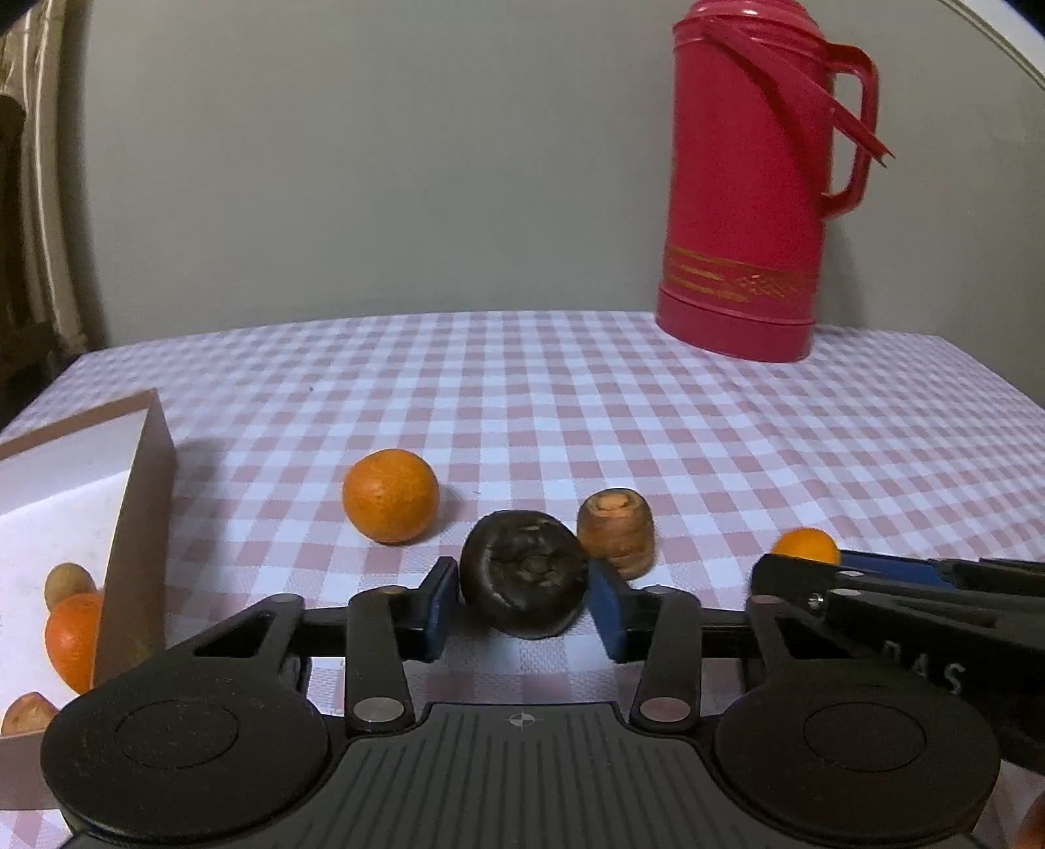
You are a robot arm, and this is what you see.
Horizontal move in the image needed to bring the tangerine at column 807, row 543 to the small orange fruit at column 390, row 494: left.
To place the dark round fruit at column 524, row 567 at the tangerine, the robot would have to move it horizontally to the right in the image.
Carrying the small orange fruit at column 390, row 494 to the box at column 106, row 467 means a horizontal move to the left in the frame.
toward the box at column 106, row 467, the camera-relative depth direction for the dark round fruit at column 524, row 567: farther
